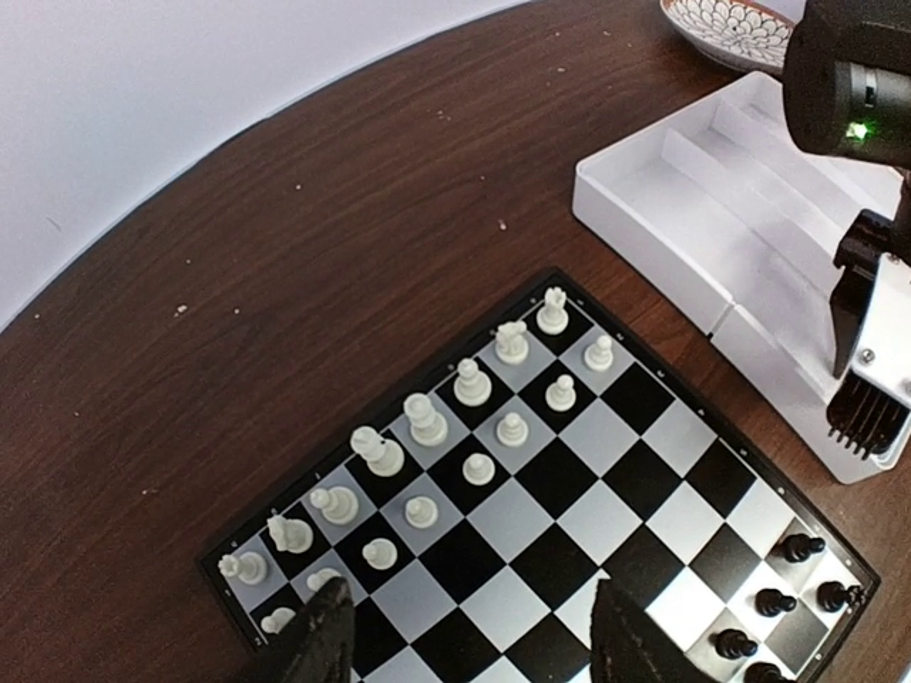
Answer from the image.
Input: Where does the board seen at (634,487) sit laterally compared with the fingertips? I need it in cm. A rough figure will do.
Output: It's 8 cm right.
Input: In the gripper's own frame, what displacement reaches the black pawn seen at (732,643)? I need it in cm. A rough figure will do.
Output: Go 13 cm right, 11 cm down and 4 cm forward.
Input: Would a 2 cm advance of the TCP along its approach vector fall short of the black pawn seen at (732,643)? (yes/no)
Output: yes
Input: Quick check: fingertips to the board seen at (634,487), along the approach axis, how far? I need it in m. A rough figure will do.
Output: Approximately 0.12 m.
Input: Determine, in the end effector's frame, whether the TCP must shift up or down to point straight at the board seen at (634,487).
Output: For pointing at the board seen at (634,487), the required vertical shift in the gripper's frame is down.
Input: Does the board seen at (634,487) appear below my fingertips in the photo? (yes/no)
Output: No.
